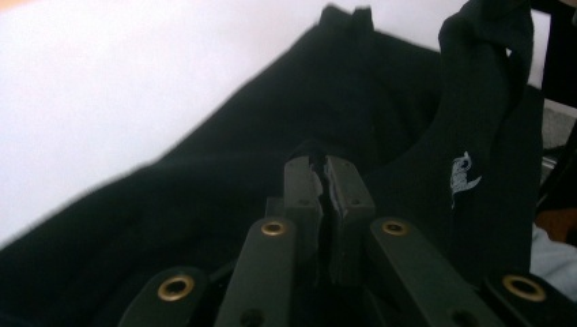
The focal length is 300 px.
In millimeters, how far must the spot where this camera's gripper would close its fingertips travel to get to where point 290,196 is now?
30

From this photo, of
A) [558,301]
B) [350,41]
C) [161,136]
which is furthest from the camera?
[350,41]

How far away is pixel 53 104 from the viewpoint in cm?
22.7

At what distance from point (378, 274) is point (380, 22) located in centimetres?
33.6

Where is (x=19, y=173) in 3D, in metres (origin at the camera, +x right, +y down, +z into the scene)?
(-0.174, 0.007, 0.189)

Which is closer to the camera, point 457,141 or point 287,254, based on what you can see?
point 287,254

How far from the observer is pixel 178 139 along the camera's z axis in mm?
214

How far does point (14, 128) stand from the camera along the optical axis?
0.210 metres

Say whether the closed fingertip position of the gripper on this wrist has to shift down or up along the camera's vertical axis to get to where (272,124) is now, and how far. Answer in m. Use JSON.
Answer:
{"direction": "up", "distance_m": 0.036}

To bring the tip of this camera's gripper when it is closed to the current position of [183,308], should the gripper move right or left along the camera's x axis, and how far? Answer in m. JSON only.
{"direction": "left", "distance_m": 0.029}

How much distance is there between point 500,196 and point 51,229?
0.868ft

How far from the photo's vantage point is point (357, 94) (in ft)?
0.804

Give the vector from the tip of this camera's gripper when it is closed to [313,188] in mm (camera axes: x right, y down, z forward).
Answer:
(-2, 0, -23)

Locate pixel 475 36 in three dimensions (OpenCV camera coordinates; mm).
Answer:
(118, -81, 186)

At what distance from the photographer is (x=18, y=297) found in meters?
0.128

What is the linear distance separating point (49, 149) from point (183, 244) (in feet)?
0.420

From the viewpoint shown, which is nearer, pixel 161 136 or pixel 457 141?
pixel 457 141

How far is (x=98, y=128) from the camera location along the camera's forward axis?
215mm

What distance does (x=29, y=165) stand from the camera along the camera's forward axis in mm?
193

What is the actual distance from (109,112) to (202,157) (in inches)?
3.96

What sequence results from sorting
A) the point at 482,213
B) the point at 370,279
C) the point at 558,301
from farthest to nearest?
the point at 482,213, the point at 370,279, the point at 558,301

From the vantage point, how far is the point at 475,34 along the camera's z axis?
18.6 cm

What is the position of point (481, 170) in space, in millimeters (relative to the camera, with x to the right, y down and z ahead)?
(112, 4, 171)

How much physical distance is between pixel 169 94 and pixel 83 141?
7.1 centimetres

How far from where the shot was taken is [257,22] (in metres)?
0.320

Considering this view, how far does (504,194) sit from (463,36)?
0.108 m
